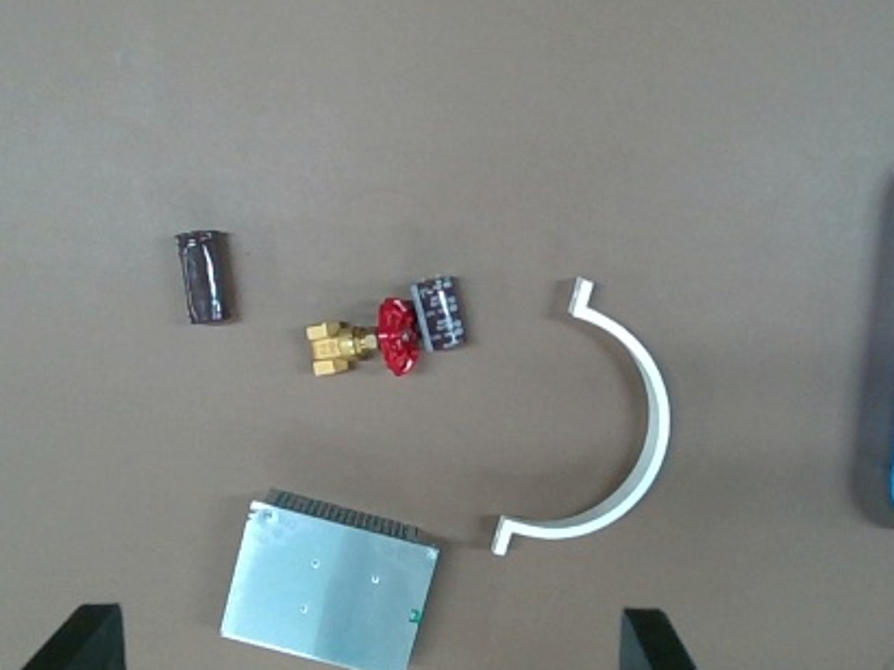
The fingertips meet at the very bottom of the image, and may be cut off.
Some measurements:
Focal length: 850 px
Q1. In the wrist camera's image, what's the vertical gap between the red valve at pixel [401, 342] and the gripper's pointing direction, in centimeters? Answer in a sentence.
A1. Nudge it 2.4 centimeters up.

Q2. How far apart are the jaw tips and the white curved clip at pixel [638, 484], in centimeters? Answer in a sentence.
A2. I estimate 44.2 centimeters.

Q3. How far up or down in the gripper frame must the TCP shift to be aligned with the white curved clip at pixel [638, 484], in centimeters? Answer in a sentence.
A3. In the gripper's frame, the vertical correction needed to align with the white curved clip at pixel [638, 484] is 7.5 centimeters down.

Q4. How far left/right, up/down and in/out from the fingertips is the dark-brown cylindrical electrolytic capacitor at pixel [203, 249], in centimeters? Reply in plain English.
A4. 13.8 centimeters to the left, 8.5 centimeters up and 40.8 centimeters forward in the hand's frame.

